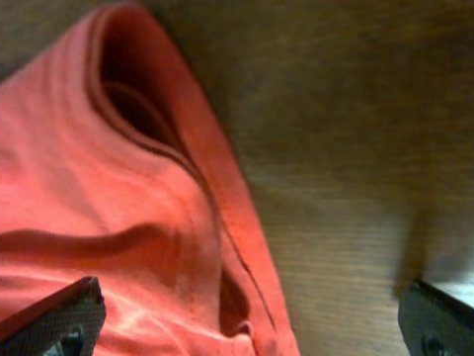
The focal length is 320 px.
**I'm the arm. In my wrist camera, how far is the red cloth at (93, 186) above or below where I'm pointing (centimeters)? Roughly is fine.**
Up 2 cm.

**how much left or right till im lined up with the red cloth at (93, 186)
[centimeters] Roughly is fine.**
Left 6 cm.

**Depth of the red cloth at (93, 186) from the viewer (centimeters)? Roughly is fine.**
11 cm.

